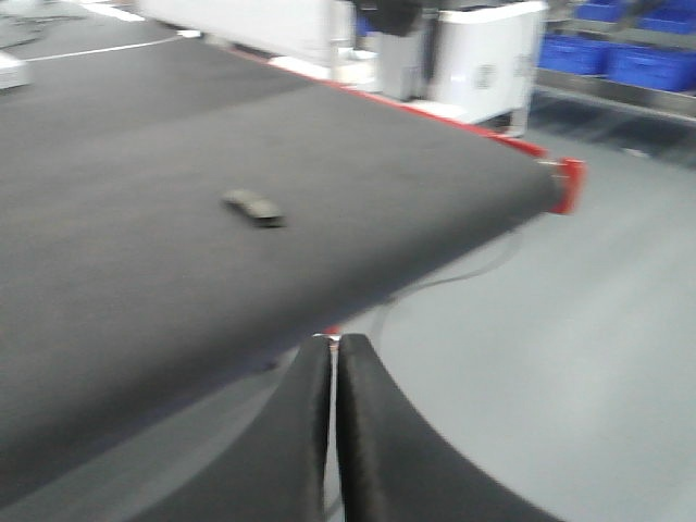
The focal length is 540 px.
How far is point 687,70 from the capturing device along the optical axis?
2.75 metres

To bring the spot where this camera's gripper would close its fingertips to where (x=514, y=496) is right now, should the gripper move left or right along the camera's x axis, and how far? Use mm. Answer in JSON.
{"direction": "right", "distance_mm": 21}

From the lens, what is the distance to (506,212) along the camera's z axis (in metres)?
0.77

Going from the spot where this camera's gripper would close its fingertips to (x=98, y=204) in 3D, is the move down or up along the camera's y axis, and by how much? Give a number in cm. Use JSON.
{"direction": "up", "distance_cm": 7.4}

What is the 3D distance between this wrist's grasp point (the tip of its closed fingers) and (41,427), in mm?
400

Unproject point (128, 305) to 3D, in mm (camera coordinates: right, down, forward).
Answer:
(-208, 68, 542)

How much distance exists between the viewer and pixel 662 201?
2.55 m

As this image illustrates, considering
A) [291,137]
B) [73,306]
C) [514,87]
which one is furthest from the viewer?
[514,87]

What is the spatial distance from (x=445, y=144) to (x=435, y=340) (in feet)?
3.11

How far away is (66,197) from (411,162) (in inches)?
19.95

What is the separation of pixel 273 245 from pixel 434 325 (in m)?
1.24

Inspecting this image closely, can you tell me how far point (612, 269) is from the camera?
207.1cm

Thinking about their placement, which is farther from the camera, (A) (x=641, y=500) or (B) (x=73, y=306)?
(A) (x=641, y=500)

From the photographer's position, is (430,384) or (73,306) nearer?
(73,306)

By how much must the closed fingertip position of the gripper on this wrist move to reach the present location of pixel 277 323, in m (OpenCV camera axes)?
(-0.059, 0.057, 0.422)

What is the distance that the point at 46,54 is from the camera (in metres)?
1.53

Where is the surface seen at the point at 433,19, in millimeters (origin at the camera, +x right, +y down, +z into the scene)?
(335, -753, 1860)

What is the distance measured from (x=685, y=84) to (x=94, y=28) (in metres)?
2.82

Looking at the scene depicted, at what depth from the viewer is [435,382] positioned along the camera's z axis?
1.56 meters

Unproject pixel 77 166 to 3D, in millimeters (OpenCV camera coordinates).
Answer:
(-401, -110, 840)

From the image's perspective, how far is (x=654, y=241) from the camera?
224.1cm

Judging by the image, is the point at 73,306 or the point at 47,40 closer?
the point at 73,306

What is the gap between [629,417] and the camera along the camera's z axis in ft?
4.77

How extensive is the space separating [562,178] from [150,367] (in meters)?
0.68

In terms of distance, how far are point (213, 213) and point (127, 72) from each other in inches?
33.03

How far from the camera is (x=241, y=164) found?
2.777 ft

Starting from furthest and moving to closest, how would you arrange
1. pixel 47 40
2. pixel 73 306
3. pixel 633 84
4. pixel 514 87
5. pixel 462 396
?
pixel 633 84 > pixel 514 87 > pixel 47 40 > pixel 462 396 > pixel 73 306
